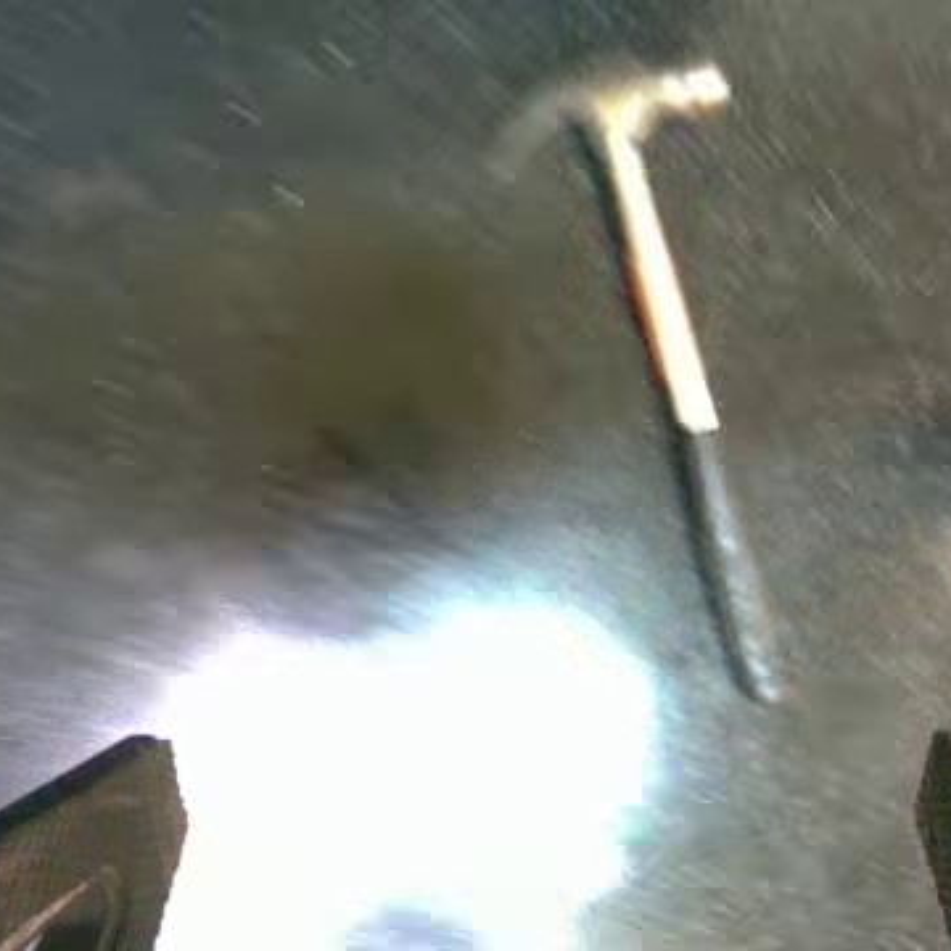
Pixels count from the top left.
Is the gripper going to be short of the blurred hammer at (672, 371) even after moving 8 centimetres in the direction it points? Reply YES or NO.
Answer:
YES
What lateral offset do the fingertips have to make up to be aligned with the blurred hammer at (672, 371)? [centimetres]
Answer:
My estimate is 3.2 centimetres to the right.
